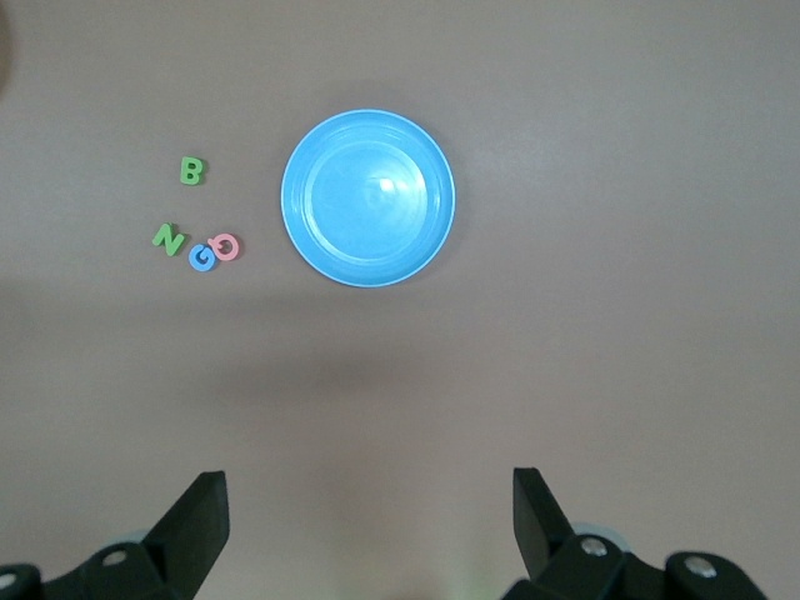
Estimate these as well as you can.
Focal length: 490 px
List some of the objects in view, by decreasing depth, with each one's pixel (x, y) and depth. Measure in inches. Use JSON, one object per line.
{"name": "blue letter", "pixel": [201, 258], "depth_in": 23.0}
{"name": "green letter", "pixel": [165, 235], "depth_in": 22.9}
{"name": "pink letter", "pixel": [216, 244], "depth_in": 22.9}
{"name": "green letter", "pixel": [191, 168], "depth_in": 22.4}
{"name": "blue plate", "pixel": [368, 196], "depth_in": 22.3}

